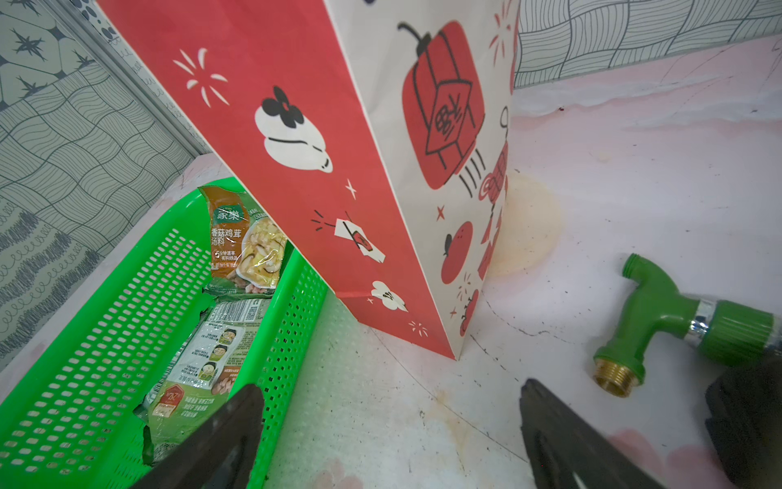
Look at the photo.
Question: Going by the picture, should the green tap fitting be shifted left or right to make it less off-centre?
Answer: Left

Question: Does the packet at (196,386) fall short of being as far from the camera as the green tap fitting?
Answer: No

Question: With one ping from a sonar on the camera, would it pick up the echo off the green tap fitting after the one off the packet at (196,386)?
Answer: No

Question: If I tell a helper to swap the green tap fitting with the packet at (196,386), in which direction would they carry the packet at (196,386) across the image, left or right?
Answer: Right

